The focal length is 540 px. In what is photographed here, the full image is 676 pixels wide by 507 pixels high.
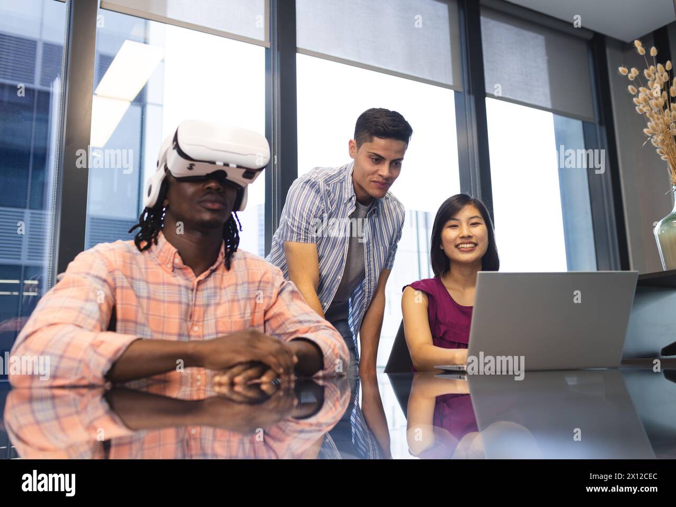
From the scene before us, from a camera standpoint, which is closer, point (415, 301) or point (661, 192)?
point (415, 301)

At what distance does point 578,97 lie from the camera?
438cm

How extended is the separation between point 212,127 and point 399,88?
2.75 m

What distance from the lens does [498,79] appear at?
13.2 ft

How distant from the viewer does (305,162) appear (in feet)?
10.5

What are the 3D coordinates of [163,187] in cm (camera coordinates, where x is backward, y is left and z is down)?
(-124, 40, -15)

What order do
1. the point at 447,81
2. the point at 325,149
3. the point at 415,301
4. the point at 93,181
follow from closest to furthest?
1. the point at 415,301
2. the point at 93,181
3. the point at 325,149
4. the point at 447,81

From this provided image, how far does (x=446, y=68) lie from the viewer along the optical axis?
12.7 ft

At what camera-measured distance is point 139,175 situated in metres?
2.73

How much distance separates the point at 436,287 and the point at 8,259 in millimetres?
1893

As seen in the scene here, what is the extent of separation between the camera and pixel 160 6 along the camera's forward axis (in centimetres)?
290

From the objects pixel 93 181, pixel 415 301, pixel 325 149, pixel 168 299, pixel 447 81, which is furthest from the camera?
pixel 447 81

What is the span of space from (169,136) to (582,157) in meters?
4.05

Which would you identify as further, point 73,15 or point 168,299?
point 73,15

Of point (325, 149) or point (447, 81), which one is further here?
point (447, 81)

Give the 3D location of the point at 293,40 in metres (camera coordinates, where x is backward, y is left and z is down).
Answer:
(-3.24, 0.26, -1.27)

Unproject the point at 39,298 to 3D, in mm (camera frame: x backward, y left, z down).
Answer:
(-2498, 1368, 206)

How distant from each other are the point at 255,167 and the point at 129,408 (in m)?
0.64

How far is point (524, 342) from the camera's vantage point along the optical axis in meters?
1.25

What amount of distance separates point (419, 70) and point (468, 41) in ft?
1.73

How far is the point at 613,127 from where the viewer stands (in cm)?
447

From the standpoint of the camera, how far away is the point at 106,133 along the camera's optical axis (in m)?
2.68

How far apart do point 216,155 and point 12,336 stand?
6.10 feet
